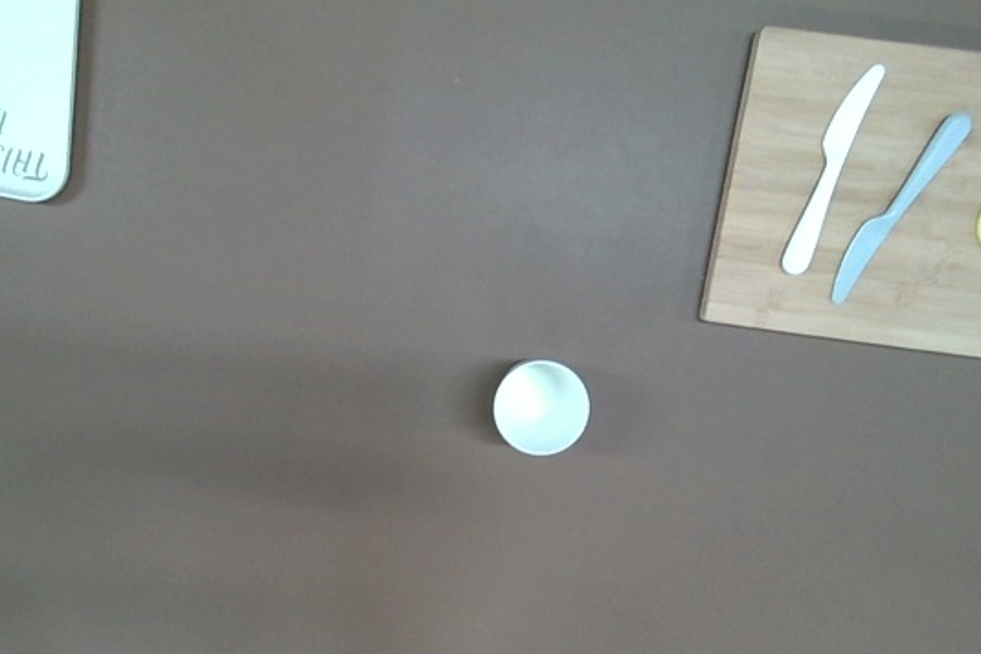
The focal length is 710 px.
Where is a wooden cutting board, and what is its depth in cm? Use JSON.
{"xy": [932, 294], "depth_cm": 60.7}
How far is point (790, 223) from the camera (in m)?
0.597
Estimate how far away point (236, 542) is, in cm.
69.0
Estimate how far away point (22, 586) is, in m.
0.708
